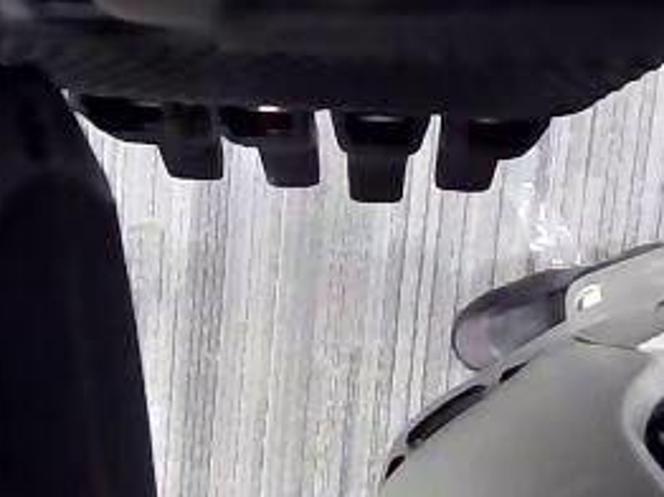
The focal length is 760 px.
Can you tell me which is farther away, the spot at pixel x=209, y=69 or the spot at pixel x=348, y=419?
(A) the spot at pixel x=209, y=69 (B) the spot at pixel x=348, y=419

B

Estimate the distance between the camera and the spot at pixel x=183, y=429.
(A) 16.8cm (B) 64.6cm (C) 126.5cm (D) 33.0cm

B

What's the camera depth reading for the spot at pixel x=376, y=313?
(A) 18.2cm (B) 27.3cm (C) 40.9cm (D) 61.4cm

D

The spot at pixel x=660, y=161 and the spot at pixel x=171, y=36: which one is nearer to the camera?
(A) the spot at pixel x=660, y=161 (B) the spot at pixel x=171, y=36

B

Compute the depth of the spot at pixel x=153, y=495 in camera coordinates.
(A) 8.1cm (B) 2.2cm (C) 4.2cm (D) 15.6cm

A

